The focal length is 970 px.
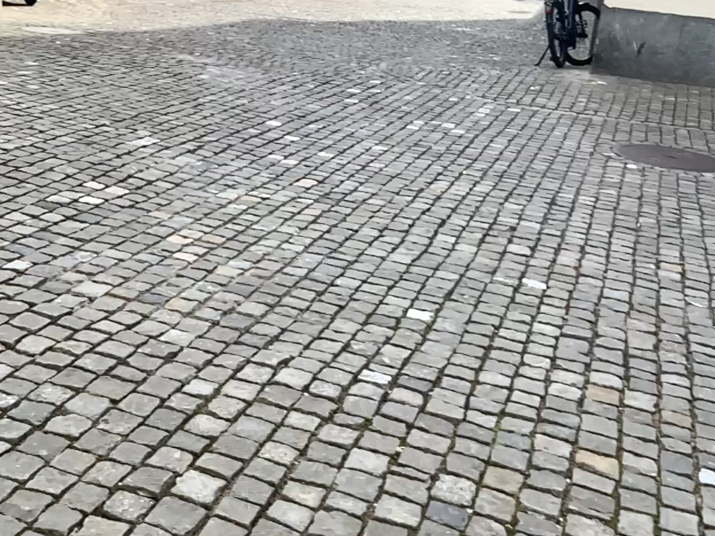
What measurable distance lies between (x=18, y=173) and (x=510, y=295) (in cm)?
248

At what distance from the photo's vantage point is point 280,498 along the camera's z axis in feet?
7.84

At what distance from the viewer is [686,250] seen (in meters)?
4.83

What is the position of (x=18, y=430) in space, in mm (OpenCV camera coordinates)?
(-877, 421, 2504)

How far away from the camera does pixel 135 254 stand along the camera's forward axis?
12.6 ft

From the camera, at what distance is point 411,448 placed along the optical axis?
2690mm

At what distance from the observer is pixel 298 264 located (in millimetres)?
3993

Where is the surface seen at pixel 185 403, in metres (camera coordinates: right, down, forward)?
(-0.49, 0.38, 2.76)

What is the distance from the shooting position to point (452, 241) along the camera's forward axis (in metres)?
4.52

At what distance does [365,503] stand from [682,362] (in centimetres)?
160

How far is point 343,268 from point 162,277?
765 millimetres

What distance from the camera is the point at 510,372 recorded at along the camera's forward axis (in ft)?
10.6

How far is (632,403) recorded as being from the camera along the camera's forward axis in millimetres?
3148

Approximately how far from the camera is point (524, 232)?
4.79 metres

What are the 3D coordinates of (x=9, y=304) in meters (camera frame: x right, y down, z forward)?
(-1.17, 0.12, 3.23)
